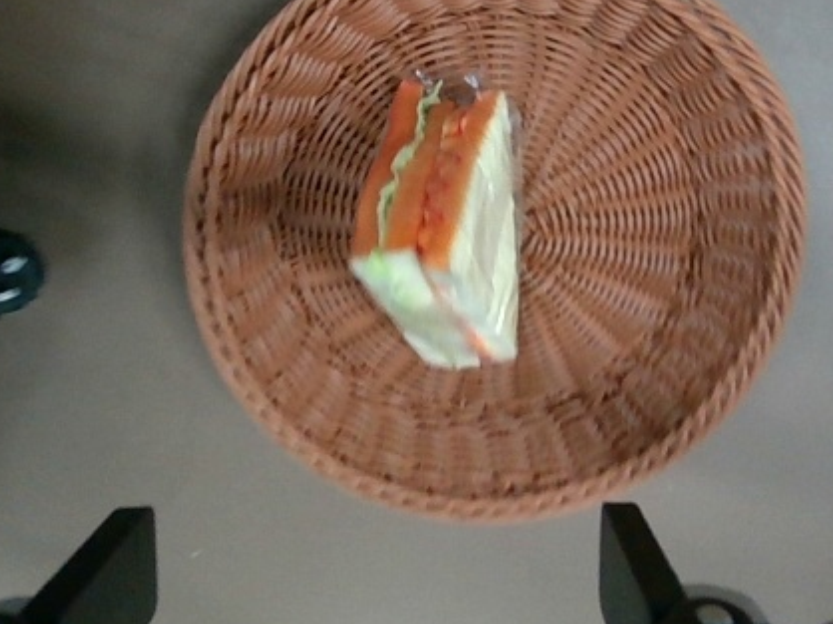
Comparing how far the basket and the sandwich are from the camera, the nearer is the sandwich.
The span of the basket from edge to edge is 29cm.
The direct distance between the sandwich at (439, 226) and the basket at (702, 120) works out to 17cm.
